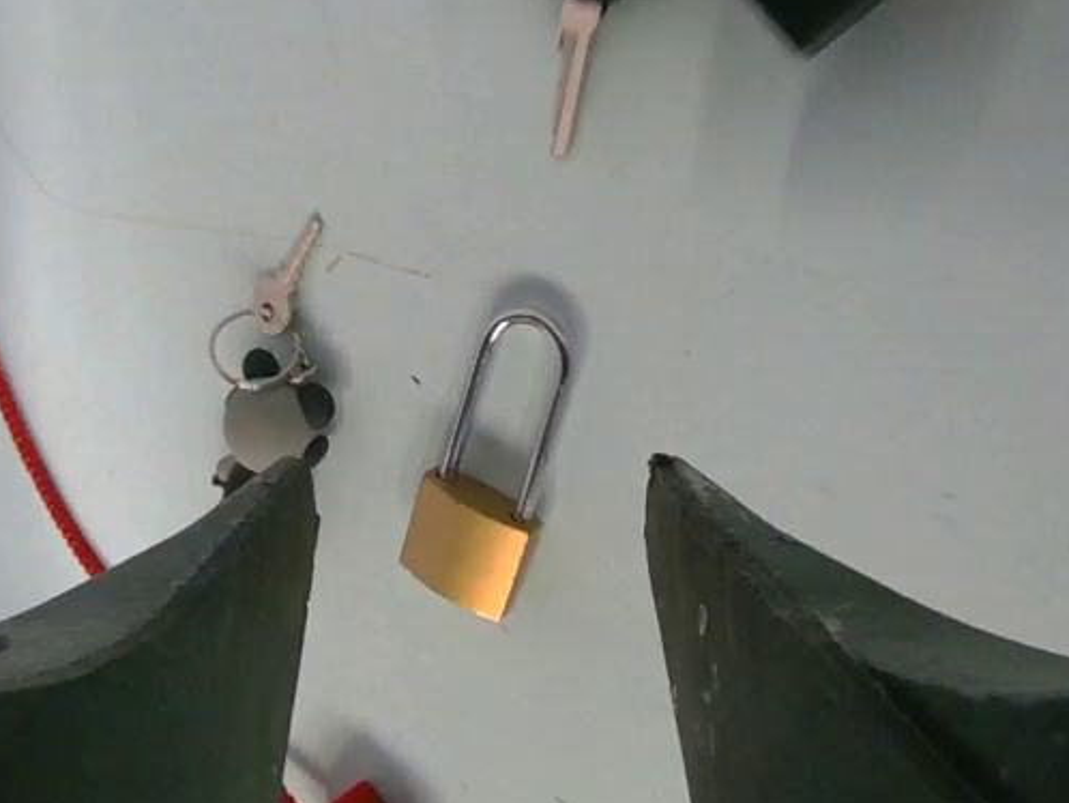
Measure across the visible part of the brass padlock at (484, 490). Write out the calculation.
True size ≈ 7.1 cm
Edges: (445, 599), (548, 318)
Size in pixels = √((548 − 445)² + (599 − 318)²) = 299 px
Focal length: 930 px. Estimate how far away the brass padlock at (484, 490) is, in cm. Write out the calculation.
Distance from the camera = focal length × true size / size in pixels = 930 × 7.1 / 299 = 22.1 cm
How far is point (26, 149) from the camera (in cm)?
27.9
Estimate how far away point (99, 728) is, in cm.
6.5
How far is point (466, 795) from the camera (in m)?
0.252
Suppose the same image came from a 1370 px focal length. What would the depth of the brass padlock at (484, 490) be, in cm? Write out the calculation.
Distance from the camera = focal length × true size / size in pixels = 1370 × 7.1 / 299 = 32.5 cm
